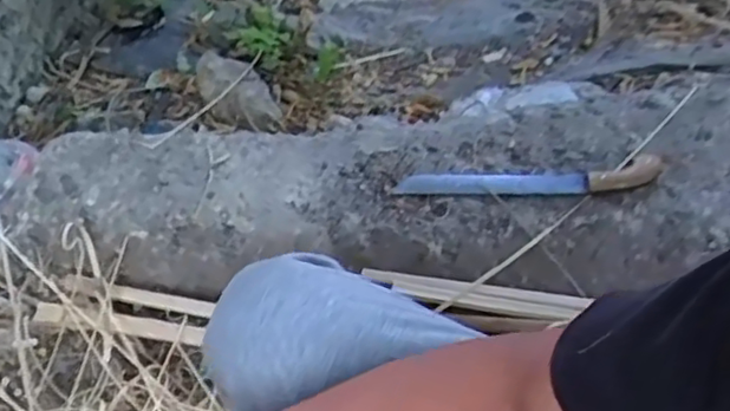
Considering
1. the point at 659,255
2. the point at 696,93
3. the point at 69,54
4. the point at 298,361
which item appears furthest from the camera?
the point at 69,54

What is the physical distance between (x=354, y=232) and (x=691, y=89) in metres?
0.53

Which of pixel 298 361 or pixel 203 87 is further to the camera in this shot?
pixel 203 87

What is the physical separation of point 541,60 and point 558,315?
0.59 meters

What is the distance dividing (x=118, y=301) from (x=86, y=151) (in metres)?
0.21

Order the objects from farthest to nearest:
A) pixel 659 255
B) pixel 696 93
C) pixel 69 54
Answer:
pixel 69 54 > pixel 696 93 > pixel 659 255

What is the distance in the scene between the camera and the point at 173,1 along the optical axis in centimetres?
154.3

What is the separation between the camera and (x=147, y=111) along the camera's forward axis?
128.3 cm

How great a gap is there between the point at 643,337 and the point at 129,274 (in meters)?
0.70

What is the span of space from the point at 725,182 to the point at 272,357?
705 mm

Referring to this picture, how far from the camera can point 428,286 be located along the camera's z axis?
2.949 feet

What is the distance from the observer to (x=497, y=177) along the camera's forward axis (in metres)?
0.94

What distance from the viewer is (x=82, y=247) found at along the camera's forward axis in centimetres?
91.2

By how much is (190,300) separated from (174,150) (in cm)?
19.7

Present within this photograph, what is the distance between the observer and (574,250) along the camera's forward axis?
2.967ft

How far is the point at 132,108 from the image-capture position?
129.7cm

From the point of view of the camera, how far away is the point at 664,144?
0.96 meters

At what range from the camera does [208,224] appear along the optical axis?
0.93 meters

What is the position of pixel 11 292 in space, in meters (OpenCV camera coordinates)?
(-0.431, 0.106, 0.916)

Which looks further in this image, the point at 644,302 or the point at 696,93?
the point at 696,93

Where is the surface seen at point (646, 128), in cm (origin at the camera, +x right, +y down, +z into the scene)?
(37.1, -10.2, 99.1)

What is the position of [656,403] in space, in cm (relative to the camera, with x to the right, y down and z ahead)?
(14.6, 10.0, 37.8)

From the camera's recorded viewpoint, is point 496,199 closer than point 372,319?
No
